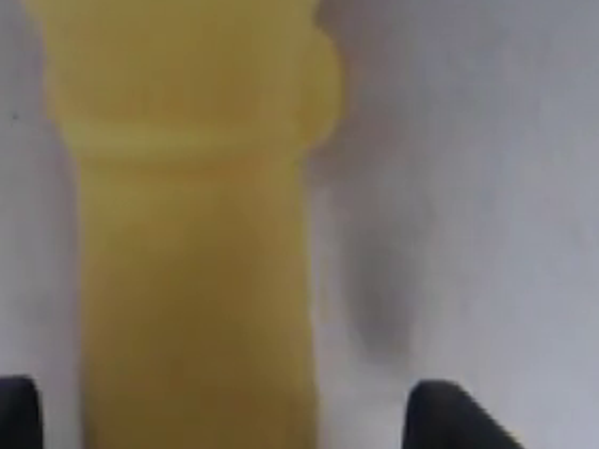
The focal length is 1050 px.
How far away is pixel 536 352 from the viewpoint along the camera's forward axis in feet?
0.458

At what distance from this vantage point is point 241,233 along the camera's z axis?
0.103 metres

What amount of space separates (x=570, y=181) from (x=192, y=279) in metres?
0.057

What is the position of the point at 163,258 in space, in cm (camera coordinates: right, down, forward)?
(-1.3, 0.3, 10.2)

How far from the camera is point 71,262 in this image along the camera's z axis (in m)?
0.145

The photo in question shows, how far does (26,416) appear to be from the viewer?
0.347ft

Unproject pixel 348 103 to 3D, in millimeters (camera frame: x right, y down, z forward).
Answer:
(6, -16, 139)

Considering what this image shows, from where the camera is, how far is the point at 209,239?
0.336ft

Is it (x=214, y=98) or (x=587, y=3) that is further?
(x=587, y=3)

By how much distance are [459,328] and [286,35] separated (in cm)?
5.5

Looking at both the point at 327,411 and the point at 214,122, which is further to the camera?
the point at 327,411

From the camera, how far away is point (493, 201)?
5.44 inches

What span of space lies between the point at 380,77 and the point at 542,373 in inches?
1.71

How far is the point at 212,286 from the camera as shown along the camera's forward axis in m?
0.103

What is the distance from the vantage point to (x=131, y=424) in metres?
0.104

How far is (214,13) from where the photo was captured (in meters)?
0.097

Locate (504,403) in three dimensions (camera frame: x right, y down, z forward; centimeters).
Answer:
(2.6, 2.3, 14.1)

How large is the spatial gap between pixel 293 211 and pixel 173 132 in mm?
16

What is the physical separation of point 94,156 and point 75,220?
0.044 meters

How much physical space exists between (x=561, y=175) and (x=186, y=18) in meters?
0.061
